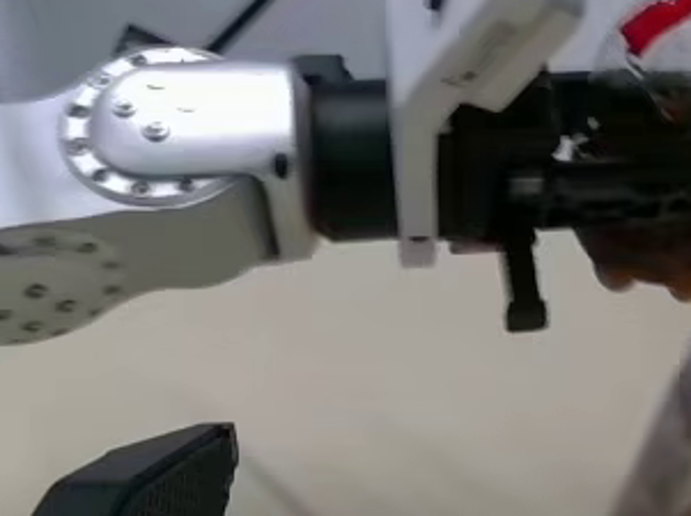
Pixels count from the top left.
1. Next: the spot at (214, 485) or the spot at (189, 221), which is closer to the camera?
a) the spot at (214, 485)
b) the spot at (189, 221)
a
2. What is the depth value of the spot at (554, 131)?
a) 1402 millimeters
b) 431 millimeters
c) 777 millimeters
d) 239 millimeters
d
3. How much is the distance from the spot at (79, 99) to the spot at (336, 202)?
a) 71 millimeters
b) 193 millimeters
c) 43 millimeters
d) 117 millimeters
a
